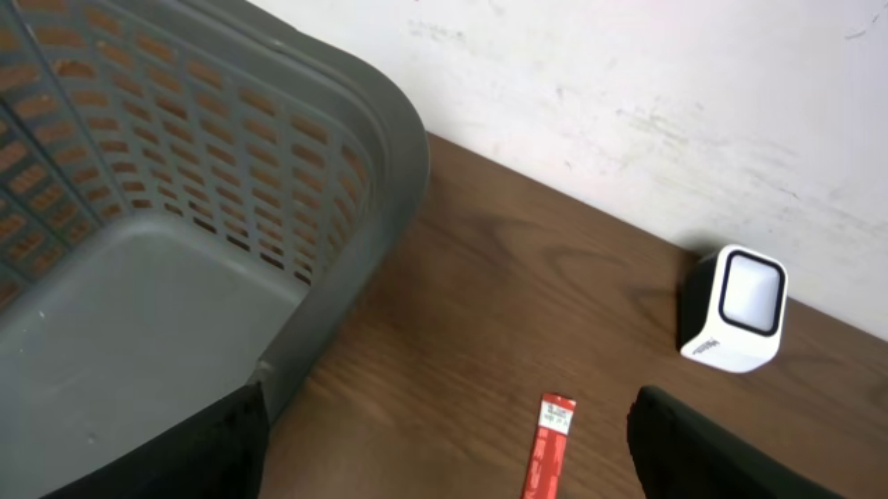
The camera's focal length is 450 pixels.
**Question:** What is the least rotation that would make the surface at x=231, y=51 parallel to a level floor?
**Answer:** Roughly 81 deg.

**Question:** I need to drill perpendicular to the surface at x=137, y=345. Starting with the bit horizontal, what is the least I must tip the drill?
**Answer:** Roughly 88 deg.

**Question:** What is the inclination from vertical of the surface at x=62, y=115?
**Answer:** Roughly 9 deg.

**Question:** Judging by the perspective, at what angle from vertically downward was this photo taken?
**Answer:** Roughly 31 deg.

